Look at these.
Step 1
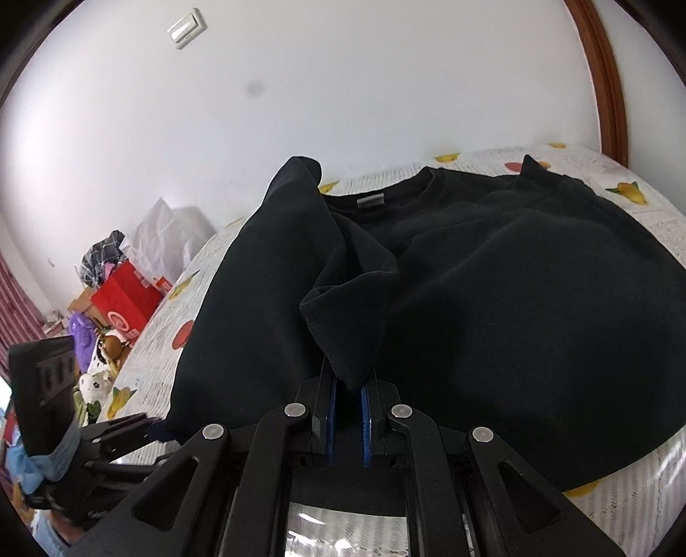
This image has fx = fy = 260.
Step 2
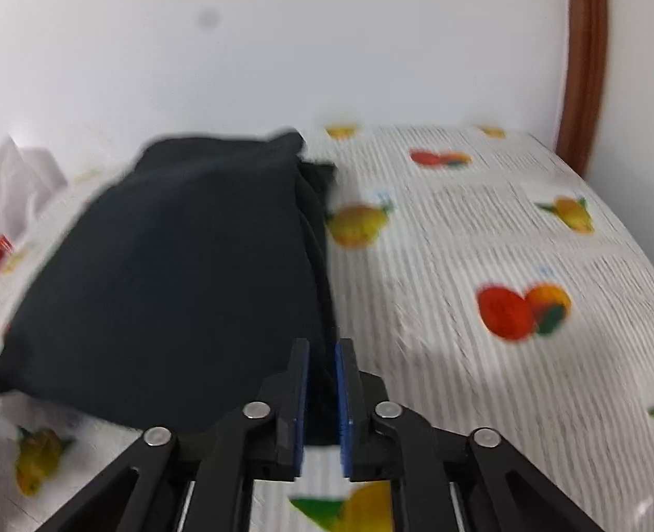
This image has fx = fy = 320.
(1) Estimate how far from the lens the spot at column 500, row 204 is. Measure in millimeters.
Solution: 297 millimetres.
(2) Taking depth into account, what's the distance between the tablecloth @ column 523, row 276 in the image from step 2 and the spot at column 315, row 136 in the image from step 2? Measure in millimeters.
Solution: 351 millimetres.
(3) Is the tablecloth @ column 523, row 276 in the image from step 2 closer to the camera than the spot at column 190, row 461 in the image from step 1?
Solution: No.
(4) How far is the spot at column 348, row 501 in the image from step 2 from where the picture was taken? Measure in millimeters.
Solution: 131 millimetres.
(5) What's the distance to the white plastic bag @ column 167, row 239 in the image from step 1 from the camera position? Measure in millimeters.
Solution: 556 millimetres.
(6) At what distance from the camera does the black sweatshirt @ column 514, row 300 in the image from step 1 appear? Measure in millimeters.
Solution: 150 millimetres.
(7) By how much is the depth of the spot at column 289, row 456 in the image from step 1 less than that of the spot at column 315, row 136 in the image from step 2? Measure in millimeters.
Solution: 389 millimetres.
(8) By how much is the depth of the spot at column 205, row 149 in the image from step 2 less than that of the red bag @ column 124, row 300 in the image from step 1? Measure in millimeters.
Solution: 221 millimetres.
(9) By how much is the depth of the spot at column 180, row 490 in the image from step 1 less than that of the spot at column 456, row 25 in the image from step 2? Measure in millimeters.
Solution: 302 millimetres.
